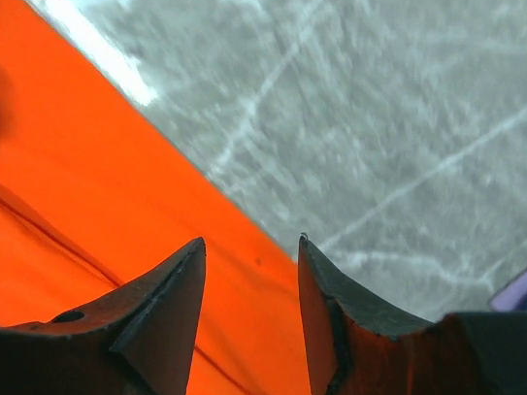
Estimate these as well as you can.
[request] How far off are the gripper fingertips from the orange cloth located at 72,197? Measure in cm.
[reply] 17.0 centimeters away.
